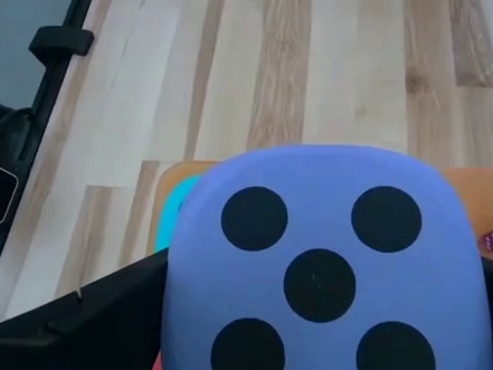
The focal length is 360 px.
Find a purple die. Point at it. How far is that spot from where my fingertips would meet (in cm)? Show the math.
Where the fingertips would meet: pixel (318, 262), depth ~ 10.9 cm
Purple die: pixel (324, 309), depth ~ 8.1 cm
Forward = object depth - fingertip depth = 8.1 - 10.9 = -2.8 cm
Right of the fingertips ~ -0.1 cm
Down from the fingertips ~ 0.6 cm
Distance = sqrt(forward**2 + right**2 + down**2) = sqrt((-2.8)**2 + (-0.1)**2 + 0.6**2) = 2.9 cm
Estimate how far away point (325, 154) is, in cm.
9.2
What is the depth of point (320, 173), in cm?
9.0
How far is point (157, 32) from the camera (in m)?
0.359
